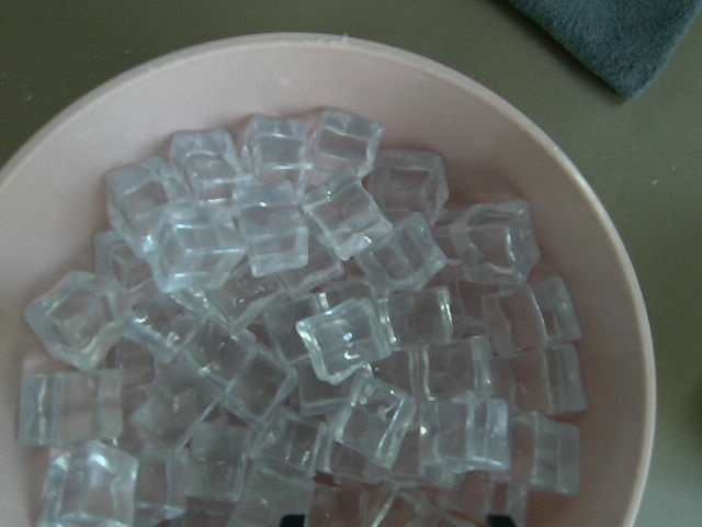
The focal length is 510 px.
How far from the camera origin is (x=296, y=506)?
7.33 inches

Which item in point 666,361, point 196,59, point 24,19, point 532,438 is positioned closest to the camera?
point 196,59

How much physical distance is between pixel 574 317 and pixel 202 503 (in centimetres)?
14.5

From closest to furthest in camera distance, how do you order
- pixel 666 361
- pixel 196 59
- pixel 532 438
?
pixel 196 59
pixel 532 438
pixel 666 361

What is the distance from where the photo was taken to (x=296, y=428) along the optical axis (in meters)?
0.183

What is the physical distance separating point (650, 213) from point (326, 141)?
0.590 ft

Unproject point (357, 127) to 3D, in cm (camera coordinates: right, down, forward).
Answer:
(0.2, -4.7, 17.6)

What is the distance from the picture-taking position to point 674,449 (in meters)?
0.253

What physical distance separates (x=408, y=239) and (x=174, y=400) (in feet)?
0.328

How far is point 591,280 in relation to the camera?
161 millimetres

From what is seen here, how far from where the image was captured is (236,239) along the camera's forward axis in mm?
170

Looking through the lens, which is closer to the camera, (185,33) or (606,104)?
(185,33)

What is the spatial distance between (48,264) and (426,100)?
13.1cm

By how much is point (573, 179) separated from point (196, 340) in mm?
134

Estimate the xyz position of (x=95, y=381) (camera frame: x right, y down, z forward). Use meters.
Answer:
(-0.086, 0.040, 0.169)

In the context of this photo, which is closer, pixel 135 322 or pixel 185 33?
pixel 135 322

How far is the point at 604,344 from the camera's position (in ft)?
0.530

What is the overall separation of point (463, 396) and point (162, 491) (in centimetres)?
11.0

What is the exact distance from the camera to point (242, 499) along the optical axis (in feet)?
0.599

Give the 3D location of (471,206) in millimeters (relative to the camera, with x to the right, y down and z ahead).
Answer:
(42, -20, 180)

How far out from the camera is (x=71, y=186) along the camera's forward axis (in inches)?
6.03

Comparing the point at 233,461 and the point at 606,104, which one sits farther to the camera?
the point at 606,104

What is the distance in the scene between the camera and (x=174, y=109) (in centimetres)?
15.5
